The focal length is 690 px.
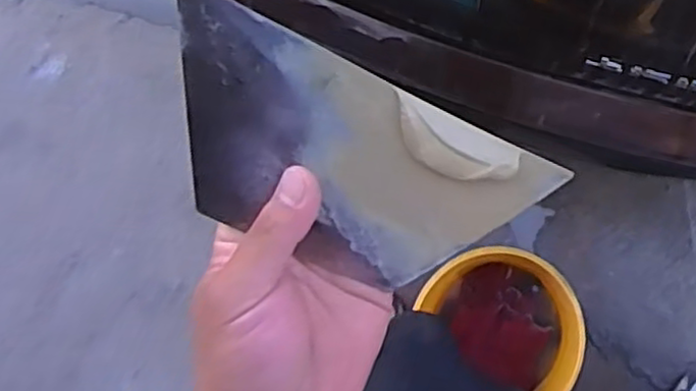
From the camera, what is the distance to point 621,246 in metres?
1.253

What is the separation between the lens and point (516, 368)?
1194mm

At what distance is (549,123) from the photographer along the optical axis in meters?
0.785

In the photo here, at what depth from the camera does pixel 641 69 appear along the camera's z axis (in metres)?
0.616

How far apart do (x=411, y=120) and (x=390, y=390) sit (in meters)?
0.487

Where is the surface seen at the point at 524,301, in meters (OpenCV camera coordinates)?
(0.315, 0.191, 1.231)

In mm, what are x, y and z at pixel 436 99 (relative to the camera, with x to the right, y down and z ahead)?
(108, -116, 838)

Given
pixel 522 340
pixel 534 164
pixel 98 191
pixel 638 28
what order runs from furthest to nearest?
pixel 98 191 > pixel 522 340 > pixel 638 28 > pixel 534 164

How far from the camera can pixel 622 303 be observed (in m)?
1.250

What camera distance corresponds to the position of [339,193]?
33.8 centimetres

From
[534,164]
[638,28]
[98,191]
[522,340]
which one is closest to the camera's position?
[534,164]

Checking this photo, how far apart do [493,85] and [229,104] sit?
0.527m

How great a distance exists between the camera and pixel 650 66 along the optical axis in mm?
606

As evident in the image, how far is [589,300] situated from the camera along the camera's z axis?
4.149 feet

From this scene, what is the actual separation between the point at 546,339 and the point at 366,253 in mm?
923

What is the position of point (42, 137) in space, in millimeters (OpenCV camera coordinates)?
(-576, -126, 1576)

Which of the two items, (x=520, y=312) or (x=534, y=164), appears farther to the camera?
(x=520, y=312)

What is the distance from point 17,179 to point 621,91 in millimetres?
1256

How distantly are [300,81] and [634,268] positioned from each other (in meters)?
1.105

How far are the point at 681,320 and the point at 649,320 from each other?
5.8 centimetres

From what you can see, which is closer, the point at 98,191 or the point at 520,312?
the point at 520,312

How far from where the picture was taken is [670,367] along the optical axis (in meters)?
1.217

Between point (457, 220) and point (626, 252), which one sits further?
point (626, 252)
